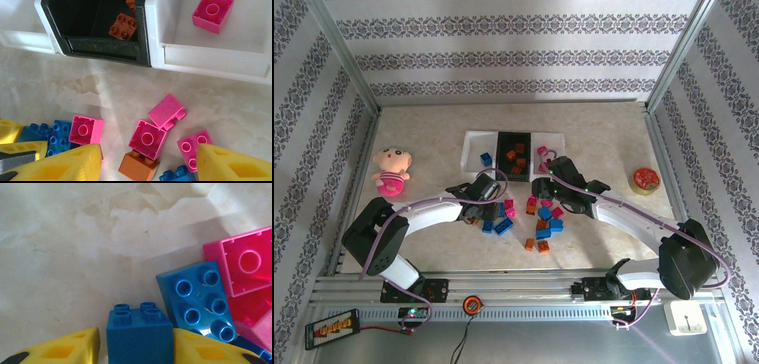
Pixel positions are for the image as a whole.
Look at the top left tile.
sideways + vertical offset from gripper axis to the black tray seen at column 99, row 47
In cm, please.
Left 5.5 centimeters, then up 2.0 centimeters.
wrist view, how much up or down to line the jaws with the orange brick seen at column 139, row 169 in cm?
Down 7.7 centimeters.
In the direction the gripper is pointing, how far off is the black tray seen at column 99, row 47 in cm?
Approximately 13.6 centimeters.
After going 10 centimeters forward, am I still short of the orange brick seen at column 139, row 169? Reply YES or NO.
NO.
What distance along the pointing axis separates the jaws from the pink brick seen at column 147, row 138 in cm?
Approximately 7.6 centimeters.
